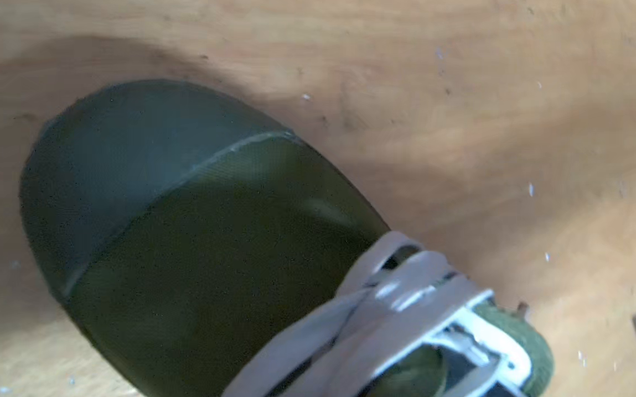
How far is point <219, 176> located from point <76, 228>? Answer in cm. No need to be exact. About 4 cm apart.
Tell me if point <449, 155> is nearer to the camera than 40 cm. yes
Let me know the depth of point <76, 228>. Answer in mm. About 122 mm.
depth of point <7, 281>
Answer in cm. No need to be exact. The depth is 14 cm.
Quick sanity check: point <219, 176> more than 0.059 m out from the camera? yes
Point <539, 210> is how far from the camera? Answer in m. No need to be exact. About 0.24 m.
